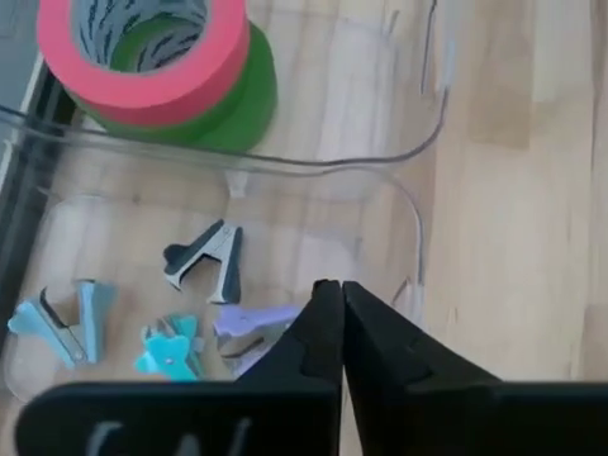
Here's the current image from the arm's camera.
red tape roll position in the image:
(x=145, y=57)
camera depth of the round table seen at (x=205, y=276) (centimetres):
Not in this picture
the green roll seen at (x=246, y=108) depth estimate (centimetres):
27.7
